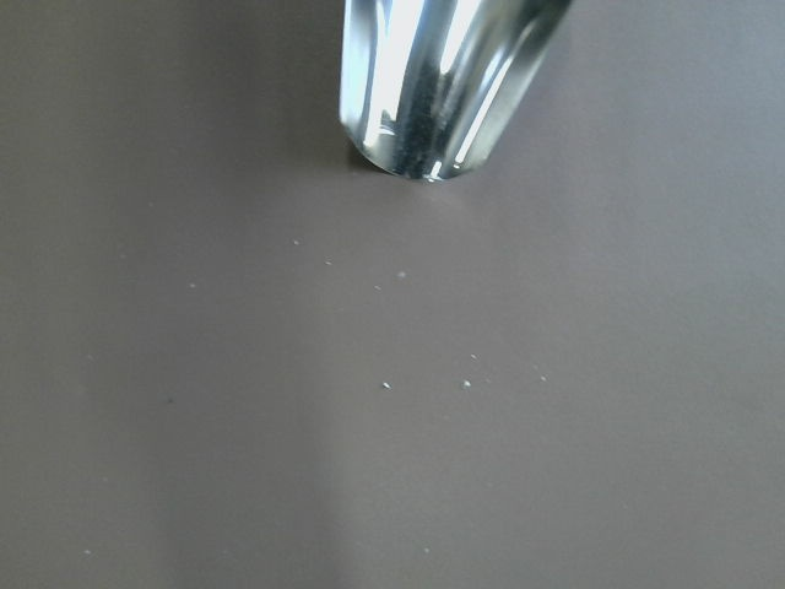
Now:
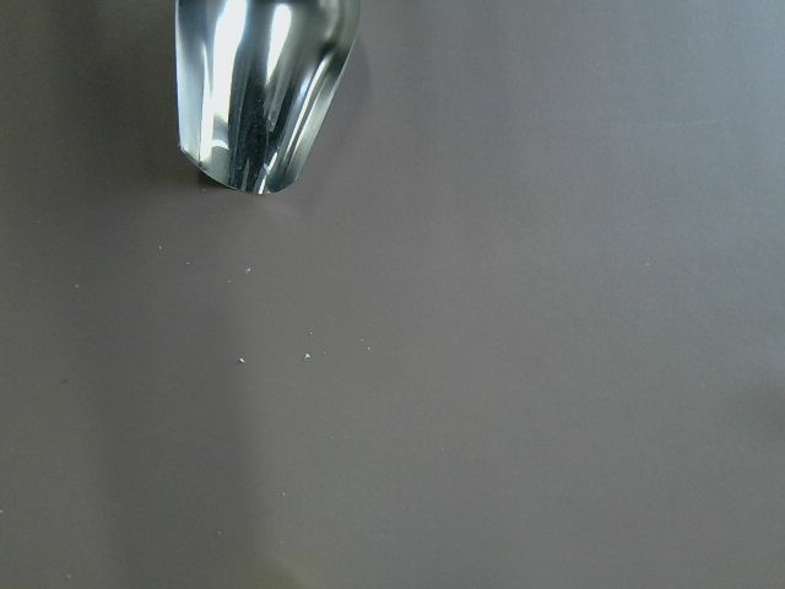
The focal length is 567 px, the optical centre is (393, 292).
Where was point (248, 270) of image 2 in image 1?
[401, 275]
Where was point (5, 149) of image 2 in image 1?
[115, 111]
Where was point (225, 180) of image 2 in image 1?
[388, 167]
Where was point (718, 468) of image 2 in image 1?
out of view
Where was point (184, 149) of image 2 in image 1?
[344, 122]
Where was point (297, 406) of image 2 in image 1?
[450, 445]
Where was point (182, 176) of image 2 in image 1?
[329, 154]
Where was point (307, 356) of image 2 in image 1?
[466, 384]
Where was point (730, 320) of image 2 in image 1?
out of view
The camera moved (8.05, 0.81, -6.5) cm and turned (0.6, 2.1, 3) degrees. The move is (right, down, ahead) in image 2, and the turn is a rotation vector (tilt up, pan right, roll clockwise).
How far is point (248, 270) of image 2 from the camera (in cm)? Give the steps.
Match in image 1: (401, 275)
Lens distortion: small
With the camera's turn undone = (401, 275) rotated by (-0.6, -2.1, -3) degrees = (379, 281)
Disparity in x = 379 − 248 = 131 px
Pixels from centre = 379 − 393 = -14 px
Depth = (focal length × move right − pixels from centre × move ahead) ÷ disparity = (567 × 8.05 − (-14) × (-6.5)) ÷ 131 = (4564.35 − 91) ÷ 131 = 4473.35 ÷ 131 = 34.1 cm
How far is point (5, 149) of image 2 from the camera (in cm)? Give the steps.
Match in image 1: (115, 111)
Lens distortion: small
With the camera's turn undone = (115, 111) rotated by (-0.6, -2.1, -3) degrees = (81, 130)
Disparity in x = 81 − 5 = 76 px
Pixels from centre = 81 − 393 = -312 px
Depth = (focal length × move right − pixels from centre × move ahead) ÷ disparity = (567 × 8.05 − (-312) × (-6.5)) ÷ 76 = (4564.35 − 2028) ÷ 76 = 2536.35 ÷ 76 = 33.4 cm
